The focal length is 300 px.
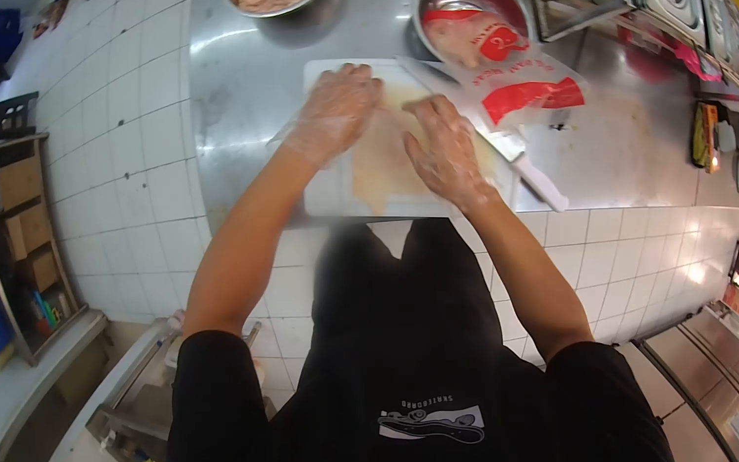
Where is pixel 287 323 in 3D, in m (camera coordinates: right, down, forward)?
(-0.471, 0.521, 1.624)

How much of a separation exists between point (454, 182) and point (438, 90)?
0.17 meters

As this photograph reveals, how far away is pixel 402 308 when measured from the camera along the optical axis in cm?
104.9

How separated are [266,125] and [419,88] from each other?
249 mm

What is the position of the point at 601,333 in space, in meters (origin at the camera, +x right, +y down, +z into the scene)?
(1.684, 0.729, 1.614)

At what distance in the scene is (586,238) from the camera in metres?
1.43

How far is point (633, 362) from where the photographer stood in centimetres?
163.8

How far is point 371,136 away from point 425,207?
0.14 metres

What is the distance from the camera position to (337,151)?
35.2 cm

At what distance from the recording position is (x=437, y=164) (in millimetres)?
351

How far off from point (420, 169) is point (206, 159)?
36.5 centimetres

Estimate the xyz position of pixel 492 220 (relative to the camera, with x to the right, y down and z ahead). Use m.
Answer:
(0.148, -0.014, 0.344)

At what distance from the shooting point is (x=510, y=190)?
46.0 cm

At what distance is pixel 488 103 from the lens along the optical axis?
11.01 inches

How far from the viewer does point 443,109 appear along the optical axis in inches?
13.76

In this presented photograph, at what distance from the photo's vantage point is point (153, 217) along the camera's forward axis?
1404 millimetres
